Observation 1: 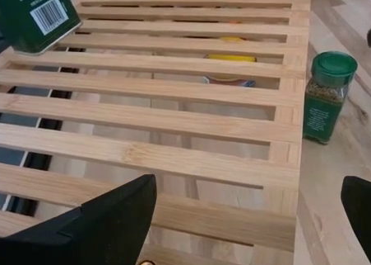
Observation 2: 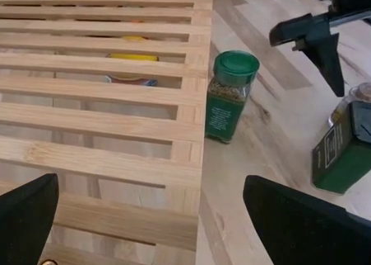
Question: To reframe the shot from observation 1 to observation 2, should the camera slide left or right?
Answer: Right

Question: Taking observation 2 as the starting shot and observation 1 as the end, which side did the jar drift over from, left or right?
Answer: Left

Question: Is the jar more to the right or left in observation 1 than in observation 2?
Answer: Right

